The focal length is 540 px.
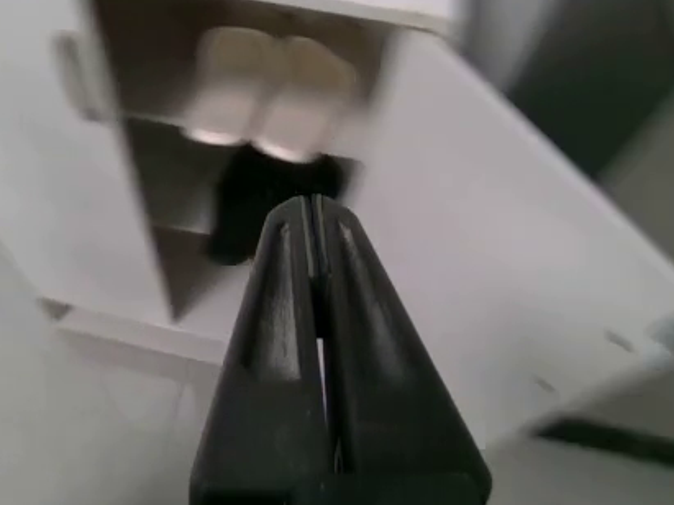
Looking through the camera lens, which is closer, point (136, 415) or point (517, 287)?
point (517, 287)

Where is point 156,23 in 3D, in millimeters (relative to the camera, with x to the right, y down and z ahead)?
(-243, -309, 694)

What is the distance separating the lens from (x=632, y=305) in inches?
13.67

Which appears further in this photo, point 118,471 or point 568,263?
point 118,471

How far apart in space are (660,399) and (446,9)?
75.7 cm

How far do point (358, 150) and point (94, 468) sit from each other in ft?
2.671

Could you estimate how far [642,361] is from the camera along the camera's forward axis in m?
0.360

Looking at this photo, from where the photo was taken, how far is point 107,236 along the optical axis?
2.393 feet

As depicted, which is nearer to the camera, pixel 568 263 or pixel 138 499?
pixel 568 263

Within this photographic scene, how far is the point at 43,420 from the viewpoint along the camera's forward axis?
3.334 ft

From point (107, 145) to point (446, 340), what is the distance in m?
0.412

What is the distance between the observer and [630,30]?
0.467 m

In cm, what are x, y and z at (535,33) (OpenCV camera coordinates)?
(25.2, -28.3, 72.0)

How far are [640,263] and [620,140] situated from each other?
7.57 inches

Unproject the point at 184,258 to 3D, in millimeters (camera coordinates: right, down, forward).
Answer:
(-303, 11, 1034)

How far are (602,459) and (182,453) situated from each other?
2.750ft

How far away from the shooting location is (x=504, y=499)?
1.079 meters

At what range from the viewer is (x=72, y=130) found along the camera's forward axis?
54.5cm

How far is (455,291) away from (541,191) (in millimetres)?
161

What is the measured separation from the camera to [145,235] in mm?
709

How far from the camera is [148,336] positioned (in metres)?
1.088

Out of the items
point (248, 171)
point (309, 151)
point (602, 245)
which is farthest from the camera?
point (248, 171)

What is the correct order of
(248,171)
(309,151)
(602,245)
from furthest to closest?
(248,171) → (309,151) → (602,245)
